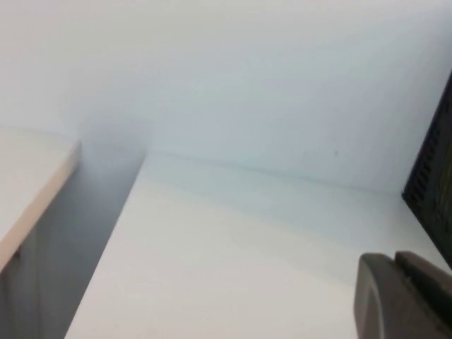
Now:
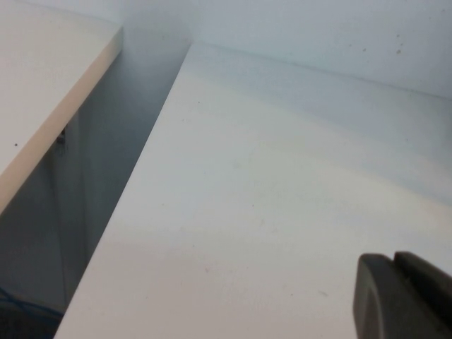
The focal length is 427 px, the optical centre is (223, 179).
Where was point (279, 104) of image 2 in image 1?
[232, 207]
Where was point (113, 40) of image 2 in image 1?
[71, 155]
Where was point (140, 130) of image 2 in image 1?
[99, 236]
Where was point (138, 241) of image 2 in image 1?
out of view
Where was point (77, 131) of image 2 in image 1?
[34, 242]
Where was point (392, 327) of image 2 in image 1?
on the gripper
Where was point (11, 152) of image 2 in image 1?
out of view
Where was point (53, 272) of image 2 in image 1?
out of view
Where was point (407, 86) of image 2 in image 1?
[350, 181]
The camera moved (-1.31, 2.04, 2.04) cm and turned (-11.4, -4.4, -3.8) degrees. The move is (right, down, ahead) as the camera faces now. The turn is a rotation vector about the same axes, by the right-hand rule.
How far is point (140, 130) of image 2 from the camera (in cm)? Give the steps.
Same point in image 1: (99, 236)
Lens distortion: small
Corrected for the turn = (99, 236) rotated by (11.4, 4.4, 3.8) degrees = (134, 143)
Shift in y = 143 - 130 = 13 px
Pixels from centre = 143 - 179 = -36 px
Depth = (focal length · move down - pixels from centre · move ahead) / shift = (427 · 2.04 - (-36) · 2.04) / 13 = (871.08 - (-73.44)) / 13 = 944.52 / 13 = 72.7 cm
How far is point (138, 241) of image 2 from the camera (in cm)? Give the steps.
Same point in image 1: out of view, so can't triangulate
Depth ≈ 29.8 cm
